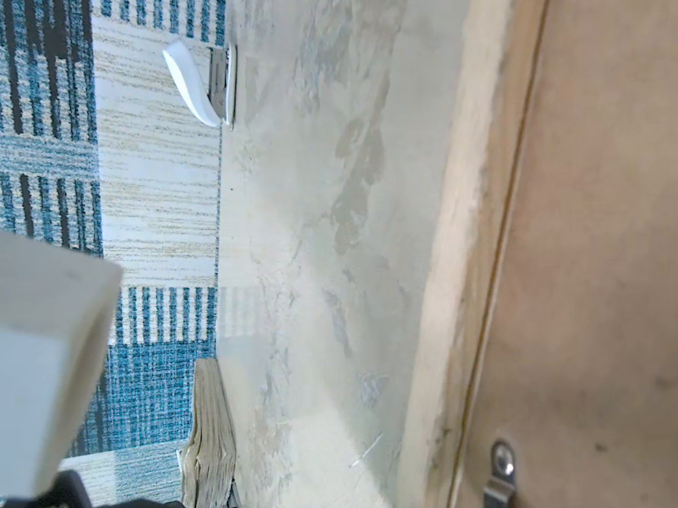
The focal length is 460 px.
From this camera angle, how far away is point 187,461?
1.458 feet

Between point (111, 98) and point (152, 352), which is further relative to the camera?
point (152, 352)

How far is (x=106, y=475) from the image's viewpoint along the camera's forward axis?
0.654 meters

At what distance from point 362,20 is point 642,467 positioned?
17.8cm

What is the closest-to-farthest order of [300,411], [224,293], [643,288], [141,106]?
[643,288] → [300,411] → [224,293] → [141,106]

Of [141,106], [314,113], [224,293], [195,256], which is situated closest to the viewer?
[314,113]

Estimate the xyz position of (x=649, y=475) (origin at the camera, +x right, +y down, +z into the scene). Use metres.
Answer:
(0.047, 0.032, 0.060)

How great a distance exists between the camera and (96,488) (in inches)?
25.78

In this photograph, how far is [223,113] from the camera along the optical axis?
1.398ft

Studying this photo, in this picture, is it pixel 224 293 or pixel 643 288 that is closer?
pixel 643 288

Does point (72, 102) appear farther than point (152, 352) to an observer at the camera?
No

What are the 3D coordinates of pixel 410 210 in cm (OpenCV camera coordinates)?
(2.5, -1.3, 15.4)

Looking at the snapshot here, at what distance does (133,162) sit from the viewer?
557 millimetres

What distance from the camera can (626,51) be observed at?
64mm

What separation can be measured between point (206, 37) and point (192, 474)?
40.6cm

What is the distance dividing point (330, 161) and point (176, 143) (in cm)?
38.2

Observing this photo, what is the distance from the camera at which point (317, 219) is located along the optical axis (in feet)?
0.783

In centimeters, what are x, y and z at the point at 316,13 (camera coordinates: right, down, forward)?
(-0.7, -10.6, 24.1)

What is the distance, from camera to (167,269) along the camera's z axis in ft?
1.970

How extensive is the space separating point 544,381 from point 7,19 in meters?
0.556

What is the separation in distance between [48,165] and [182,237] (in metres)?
0.130

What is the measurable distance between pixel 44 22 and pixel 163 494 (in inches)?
21.23

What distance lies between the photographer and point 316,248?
0.792ft
